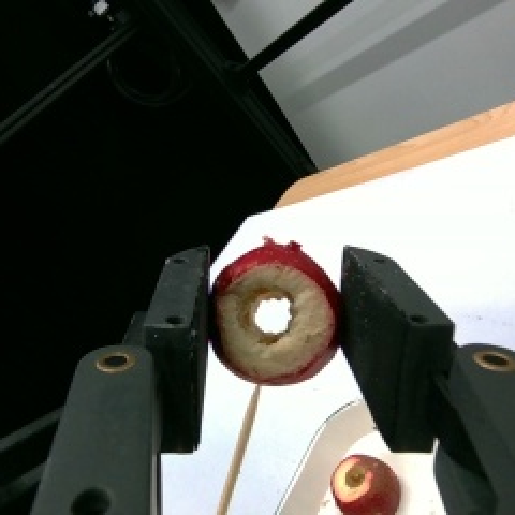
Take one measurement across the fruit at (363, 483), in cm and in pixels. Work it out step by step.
Real size ≈ 2.9 cm
Edges: (331, 483), (398, 483)
Size in pixels = 398 − 331 = 67 px
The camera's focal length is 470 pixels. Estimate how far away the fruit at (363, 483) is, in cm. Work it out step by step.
Depth = focal length × real size ÷ size in pixels = 470 × 2.9 ÷ 67 = 20.3 cm
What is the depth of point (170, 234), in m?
1.464
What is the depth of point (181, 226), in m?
1.484
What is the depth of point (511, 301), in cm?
24.1
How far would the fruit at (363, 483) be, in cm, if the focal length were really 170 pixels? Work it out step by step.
Depth = focal length × real size ÷ size in pixels = 170 × 2.9 ÷ 67 = 7.4 cm
